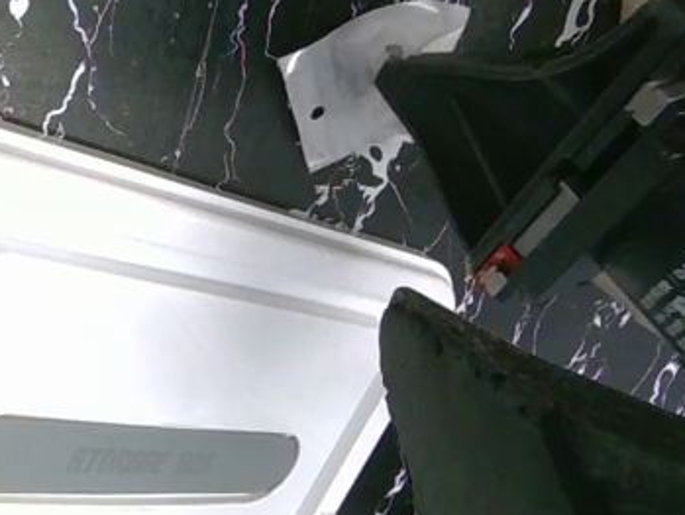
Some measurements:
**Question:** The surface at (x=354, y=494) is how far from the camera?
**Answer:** 18.8 inches

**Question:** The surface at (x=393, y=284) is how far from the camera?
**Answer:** 15.1 inches

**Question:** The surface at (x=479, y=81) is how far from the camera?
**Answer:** 10.9 inches

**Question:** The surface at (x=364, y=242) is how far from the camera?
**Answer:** 14.4 inches

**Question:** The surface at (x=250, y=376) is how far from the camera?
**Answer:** 13.6 inches

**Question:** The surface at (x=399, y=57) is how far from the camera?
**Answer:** 12.8 inches

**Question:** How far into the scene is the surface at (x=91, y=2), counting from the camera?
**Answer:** 9.3 inches

